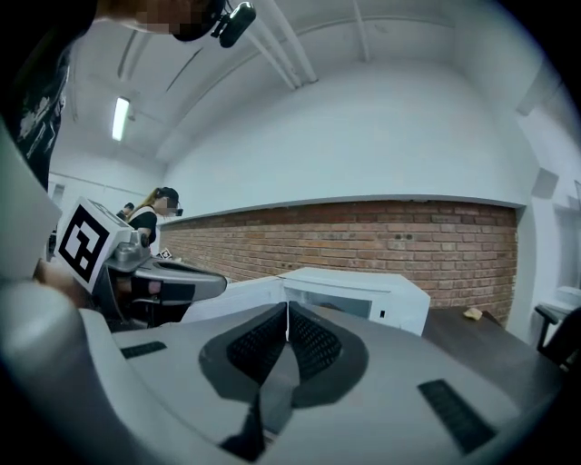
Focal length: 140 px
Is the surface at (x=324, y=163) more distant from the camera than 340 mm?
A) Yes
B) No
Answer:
A
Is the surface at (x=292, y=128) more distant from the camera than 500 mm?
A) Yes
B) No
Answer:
A
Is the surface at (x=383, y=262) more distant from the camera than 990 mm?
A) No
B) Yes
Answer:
A
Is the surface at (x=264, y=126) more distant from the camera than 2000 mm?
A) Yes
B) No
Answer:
B
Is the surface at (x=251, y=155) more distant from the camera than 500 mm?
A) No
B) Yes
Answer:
B
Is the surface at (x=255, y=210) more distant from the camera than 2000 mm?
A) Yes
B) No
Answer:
B
